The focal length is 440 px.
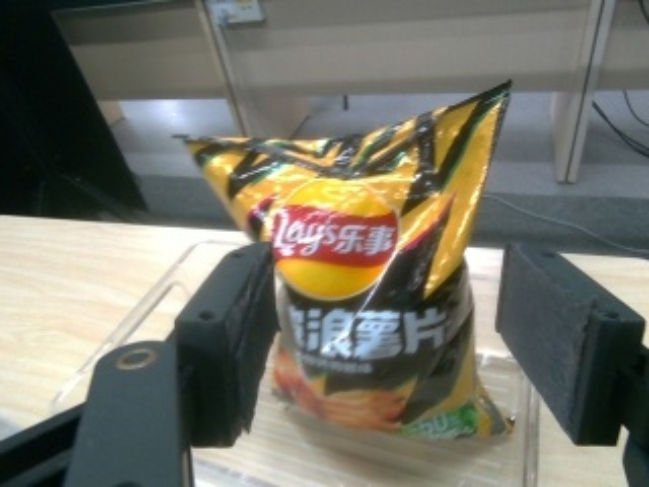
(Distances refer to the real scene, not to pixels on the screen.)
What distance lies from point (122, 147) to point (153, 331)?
214.4 centimetres

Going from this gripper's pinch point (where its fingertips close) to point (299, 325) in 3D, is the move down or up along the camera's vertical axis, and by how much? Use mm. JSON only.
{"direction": "down", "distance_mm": 31}

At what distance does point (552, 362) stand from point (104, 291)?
456mm

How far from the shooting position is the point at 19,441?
0.201 ft

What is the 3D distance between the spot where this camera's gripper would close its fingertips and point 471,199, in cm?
8.3

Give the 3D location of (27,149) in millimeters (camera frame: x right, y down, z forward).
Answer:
(-875, -279, 1345)

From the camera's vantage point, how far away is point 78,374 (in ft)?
1.231

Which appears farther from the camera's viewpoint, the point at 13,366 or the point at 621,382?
the point at 13,366

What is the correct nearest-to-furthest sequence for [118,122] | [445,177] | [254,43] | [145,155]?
1. [445,177]
2. [254,43]
3. [145,155]
4. [118,122]

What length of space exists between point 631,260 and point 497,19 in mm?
1118

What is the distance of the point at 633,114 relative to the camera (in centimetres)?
169.2

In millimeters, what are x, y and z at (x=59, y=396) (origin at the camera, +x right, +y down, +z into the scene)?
(-210, 122, 360)

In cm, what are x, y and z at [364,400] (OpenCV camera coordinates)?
(2.0, 7.8, 21.8)

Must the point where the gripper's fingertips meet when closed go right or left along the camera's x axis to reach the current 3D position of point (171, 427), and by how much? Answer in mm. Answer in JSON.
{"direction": "left", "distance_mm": 33}

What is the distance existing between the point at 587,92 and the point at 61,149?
161.2cm

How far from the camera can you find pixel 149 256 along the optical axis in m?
0.484

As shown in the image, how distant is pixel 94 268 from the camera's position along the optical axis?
1.588 ft

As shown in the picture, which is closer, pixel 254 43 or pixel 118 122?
pixel 254 43

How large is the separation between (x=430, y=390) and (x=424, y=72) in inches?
53.59

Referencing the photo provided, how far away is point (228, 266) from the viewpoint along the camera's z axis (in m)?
0.089

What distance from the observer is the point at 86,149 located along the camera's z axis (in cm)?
139.0

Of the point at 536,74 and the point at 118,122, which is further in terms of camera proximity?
the point at 118,122

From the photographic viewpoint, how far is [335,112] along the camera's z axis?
7.196 ft

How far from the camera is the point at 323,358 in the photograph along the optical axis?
20.8 cm

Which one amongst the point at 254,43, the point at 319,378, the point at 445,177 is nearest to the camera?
the point at 445,177

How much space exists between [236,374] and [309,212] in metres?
0.133

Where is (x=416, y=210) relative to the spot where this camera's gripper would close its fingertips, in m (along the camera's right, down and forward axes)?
(0.027, -0.022, 0.087)
